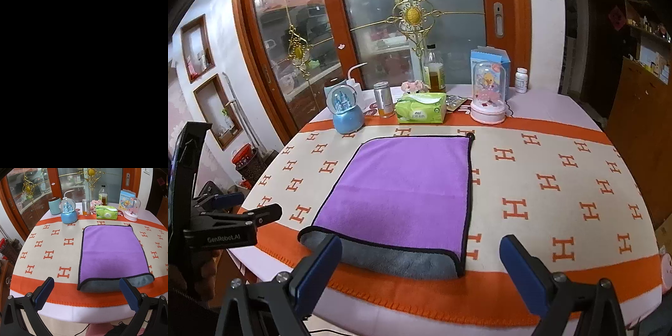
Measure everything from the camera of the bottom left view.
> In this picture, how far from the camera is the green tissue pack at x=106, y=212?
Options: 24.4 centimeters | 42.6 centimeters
42.6 centimeters
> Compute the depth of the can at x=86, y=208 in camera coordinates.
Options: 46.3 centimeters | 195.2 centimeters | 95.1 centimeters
46.3 centimeters
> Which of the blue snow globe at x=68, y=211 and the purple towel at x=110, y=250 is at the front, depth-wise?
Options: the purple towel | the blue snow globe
the purple towel
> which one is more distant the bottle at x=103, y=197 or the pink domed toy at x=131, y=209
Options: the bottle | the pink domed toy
the bottle
